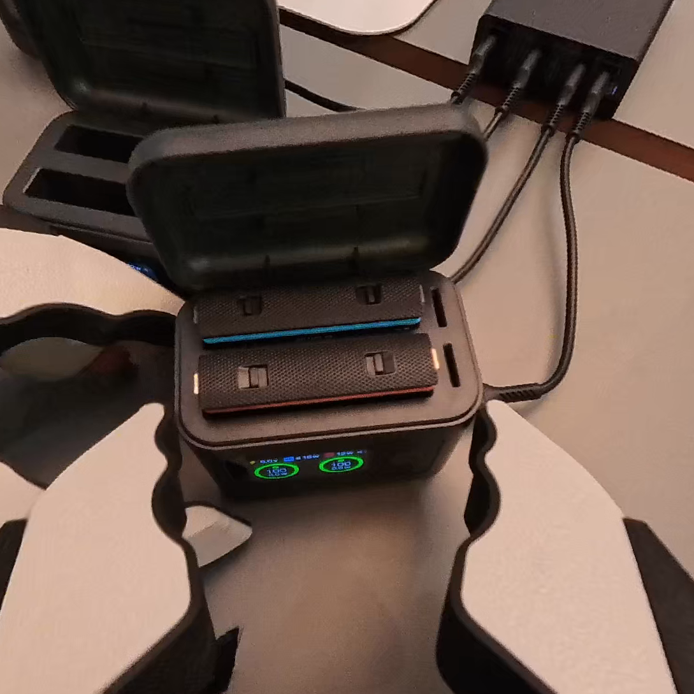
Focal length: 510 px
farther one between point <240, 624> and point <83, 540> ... Point <240, 624>.
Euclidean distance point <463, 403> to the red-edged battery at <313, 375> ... 1.4 in.
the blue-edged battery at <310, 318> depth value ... 5.1 in.
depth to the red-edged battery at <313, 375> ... 4.8 in.
